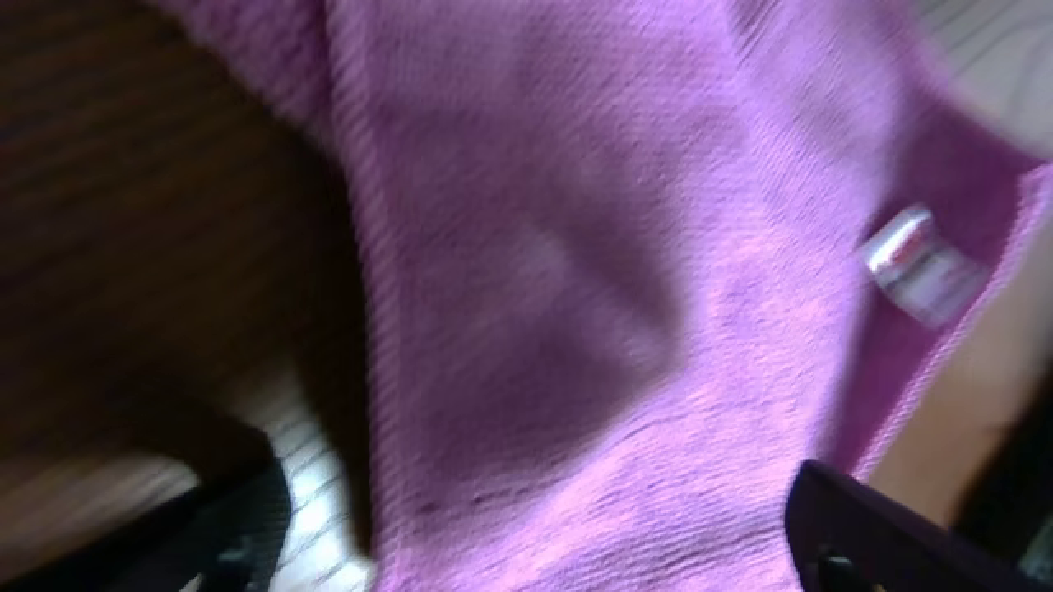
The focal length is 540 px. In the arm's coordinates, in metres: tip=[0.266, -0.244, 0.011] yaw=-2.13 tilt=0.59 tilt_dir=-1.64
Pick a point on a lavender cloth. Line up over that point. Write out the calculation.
Lavender cloth: at (630, 163)
Spot straight below the gripper: (518, 478)
Gap right in the picture ~ 0.032 m
Gap up in the picture ~ 0.057 m
Picture right, in the arm's axes = (cos(yaw), sin(yaw)) = (cos(-2.13), sin(-2.13)) = (-0.531, -0.848)
Picture up, in the arm's axes = (-sin(yaw), cos(yaw)) = (0.848, -0.531)
Move = gap right * picture right + gap up * picture up = 0.032 * (-0.531, -0.848) + 0.057 * (0.848, -0.531) = (0.031, -0.057) m
Goal = tip + move = (0.266, -0.244) + (0.031, -0.057) = (0.297, -0.301) m
Distance to move = sqrt(0.031**2 + (-0.057)**2) = 0.065 m
Lined up to begin with (within 0.02 m)? 0.065 >= 0.02, so no
